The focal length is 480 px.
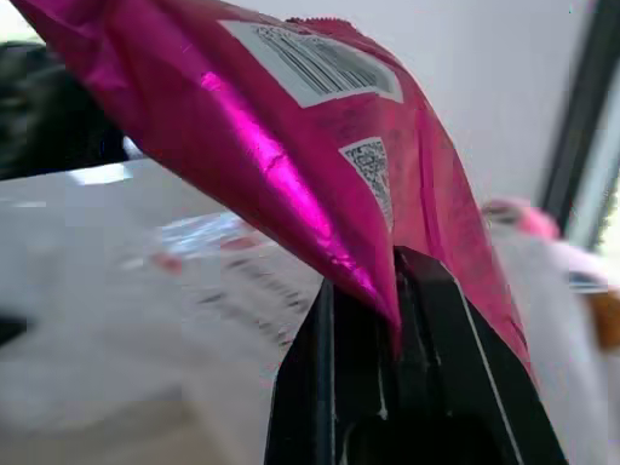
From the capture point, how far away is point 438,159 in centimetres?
14.2

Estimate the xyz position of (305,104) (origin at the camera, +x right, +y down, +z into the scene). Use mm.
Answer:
(-1, -20, 75)

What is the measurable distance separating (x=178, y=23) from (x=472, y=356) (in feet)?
0.200

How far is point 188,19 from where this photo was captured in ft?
0.225

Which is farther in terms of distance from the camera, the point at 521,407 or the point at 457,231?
the point at 457,231

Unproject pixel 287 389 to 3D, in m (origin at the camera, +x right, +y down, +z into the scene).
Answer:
(-0.003, 0.020, 0.061)

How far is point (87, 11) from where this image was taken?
0.224 ft

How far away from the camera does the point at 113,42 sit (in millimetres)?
67

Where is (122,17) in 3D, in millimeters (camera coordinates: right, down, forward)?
(-26, -30, 67)

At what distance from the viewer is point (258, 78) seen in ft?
0.228

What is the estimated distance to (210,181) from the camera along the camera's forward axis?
6.8cm

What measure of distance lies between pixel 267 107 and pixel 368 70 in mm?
62

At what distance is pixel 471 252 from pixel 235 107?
100mm

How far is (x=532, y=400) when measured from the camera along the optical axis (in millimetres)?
60

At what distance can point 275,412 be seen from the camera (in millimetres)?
60

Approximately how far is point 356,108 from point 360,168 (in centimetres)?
2.5

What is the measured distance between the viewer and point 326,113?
0.261 feet

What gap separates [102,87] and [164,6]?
0.048ft

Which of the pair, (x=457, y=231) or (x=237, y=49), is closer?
(x=237, y=49)
